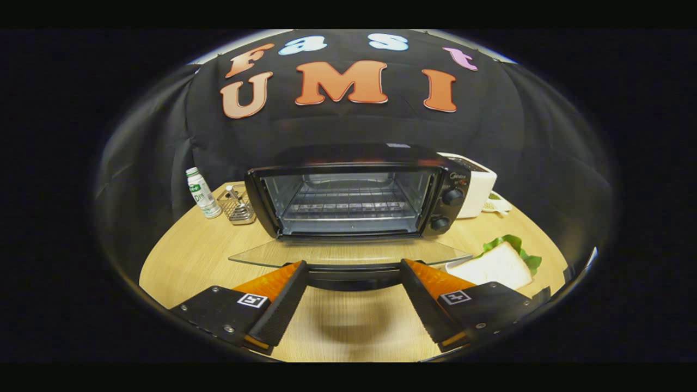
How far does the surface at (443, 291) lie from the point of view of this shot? The range from the camera to the surface at (443, 291) is 3.5 inches.
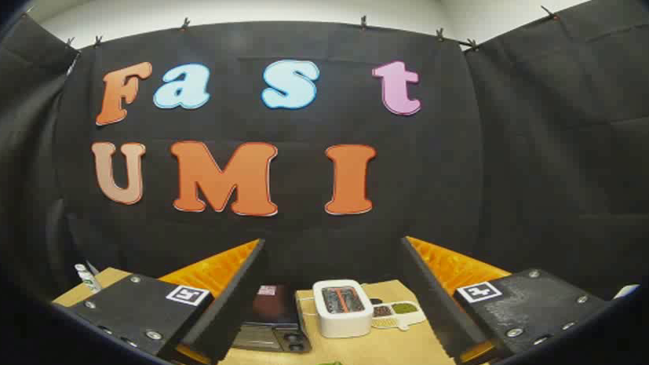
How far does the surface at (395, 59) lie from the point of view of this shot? The range from the camera to the surface at (395, 59) is 36.4 inches.
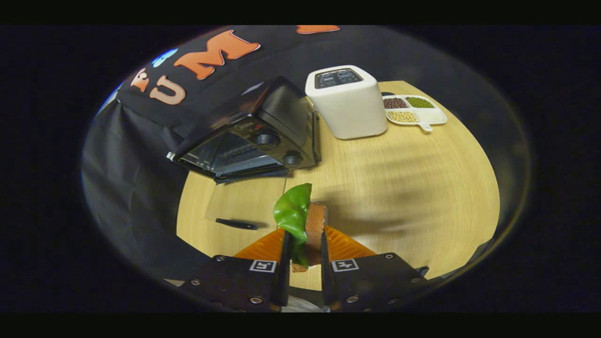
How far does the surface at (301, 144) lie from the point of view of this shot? The range from the camera to the surface at (301, 144) is 10.1 inches.
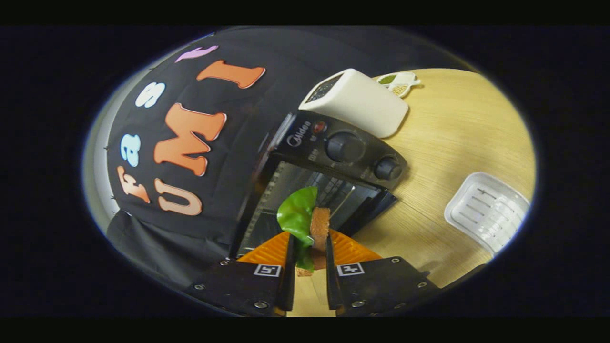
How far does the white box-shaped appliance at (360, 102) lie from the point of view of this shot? The range from the camera to the white box-shaped appliance at (360, 102) is 7.9 inches.
